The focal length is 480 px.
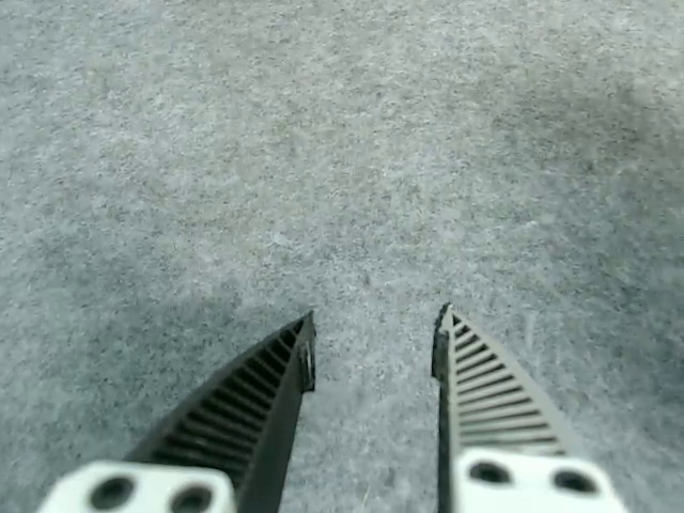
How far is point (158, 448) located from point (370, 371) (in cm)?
10.9

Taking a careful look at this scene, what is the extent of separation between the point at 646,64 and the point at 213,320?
0.839 ft

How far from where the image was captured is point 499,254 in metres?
0.205

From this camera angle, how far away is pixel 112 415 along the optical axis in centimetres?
18.2

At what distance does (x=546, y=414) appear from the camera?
89 millimetres

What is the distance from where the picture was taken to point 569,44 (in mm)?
269

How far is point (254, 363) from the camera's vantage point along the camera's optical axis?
0.112 m

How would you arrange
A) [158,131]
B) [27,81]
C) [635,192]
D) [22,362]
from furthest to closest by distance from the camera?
1. [27,81]
2. [158,131]
3. [635,192]
4. [22,362]

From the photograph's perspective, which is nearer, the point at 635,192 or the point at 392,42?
the point at 635,192

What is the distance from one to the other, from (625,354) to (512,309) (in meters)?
0.043

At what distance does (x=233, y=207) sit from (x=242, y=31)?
0.435 ft

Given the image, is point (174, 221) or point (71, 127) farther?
point (71, 127)

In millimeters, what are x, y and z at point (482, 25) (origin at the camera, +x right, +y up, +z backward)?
(82, 134, -282)

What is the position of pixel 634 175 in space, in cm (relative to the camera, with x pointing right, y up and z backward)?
(13.3, 3.6, -22.0)

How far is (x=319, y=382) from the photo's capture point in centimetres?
18.2

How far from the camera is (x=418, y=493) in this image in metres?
0.160

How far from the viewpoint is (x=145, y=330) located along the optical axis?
0.199m

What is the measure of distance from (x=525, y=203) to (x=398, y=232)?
2.32 inches

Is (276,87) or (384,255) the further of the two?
(276,87)

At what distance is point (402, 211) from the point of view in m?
0.220

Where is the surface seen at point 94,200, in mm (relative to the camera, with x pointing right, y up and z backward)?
(-120, 27, -235)

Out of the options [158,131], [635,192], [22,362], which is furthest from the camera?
[158,131]

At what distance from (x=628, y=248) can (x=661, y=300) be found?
25mm
